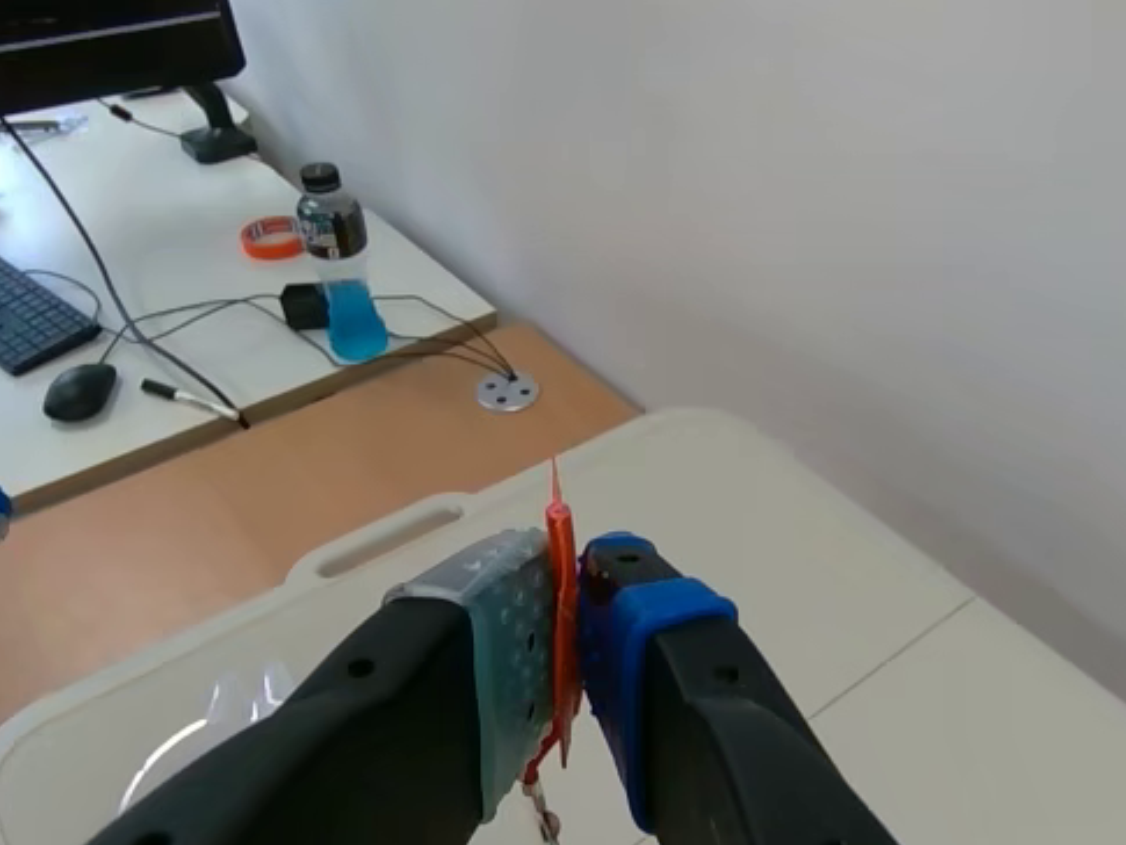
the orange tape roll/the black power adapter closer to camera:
The black power adapter.
